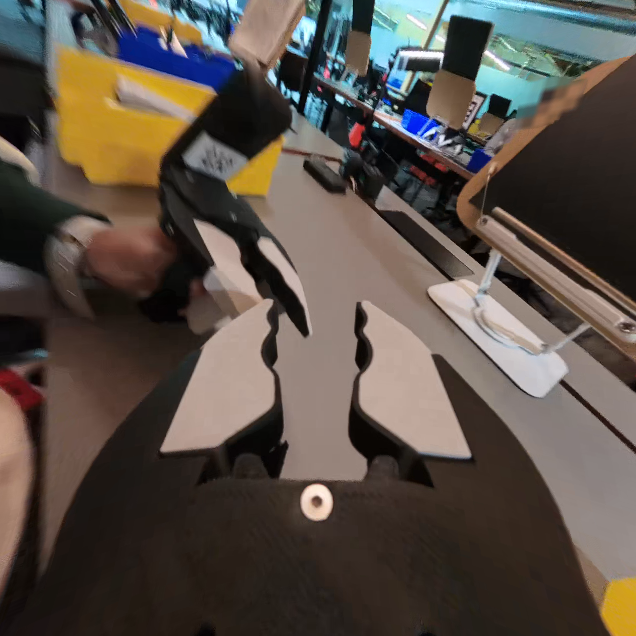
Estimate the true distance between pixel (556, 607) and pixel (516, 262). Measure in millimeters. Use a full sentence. The segment joining pixel (556, 607) and pixel (516, 262) has a length of 393mm.
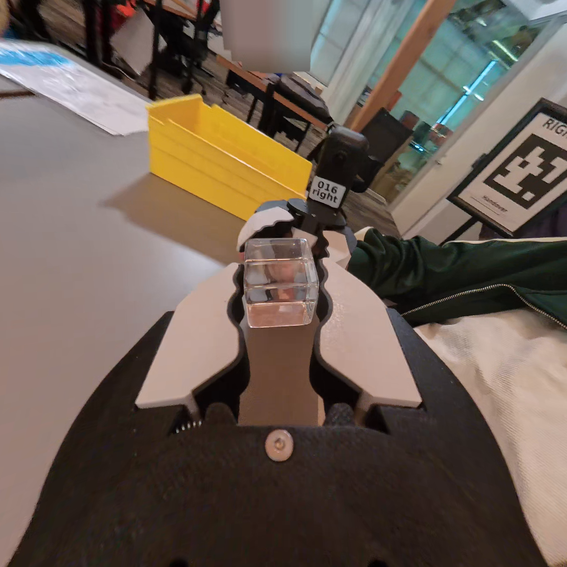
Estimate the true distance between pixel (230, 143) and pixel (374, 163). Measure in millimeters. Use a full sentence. The segment joining pixel (230, 143) and pixel (374, 163) has a length of 2047mm.
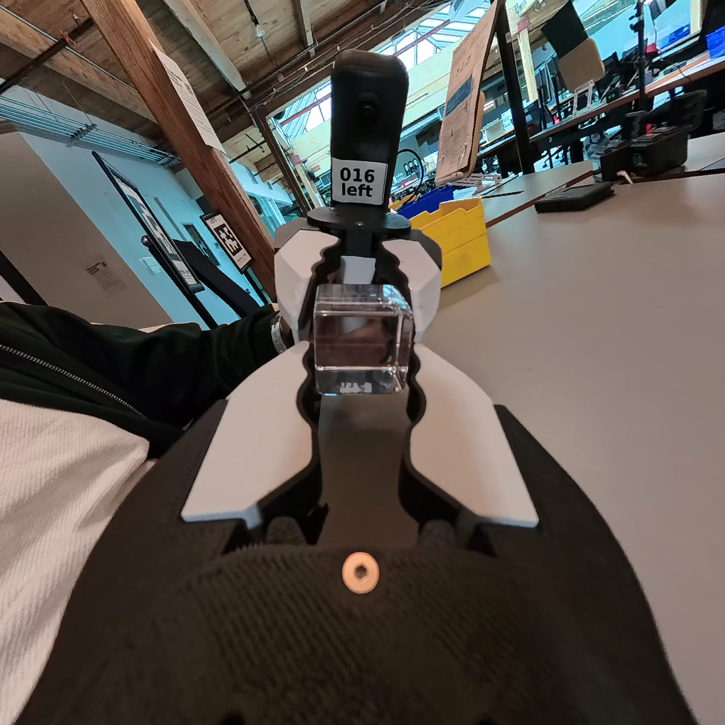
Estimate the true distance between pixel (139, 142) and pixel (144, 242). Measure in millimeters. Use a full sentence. The segment joining pixel (139, 142) and pixel (144, 242) has a length of 5235mm.
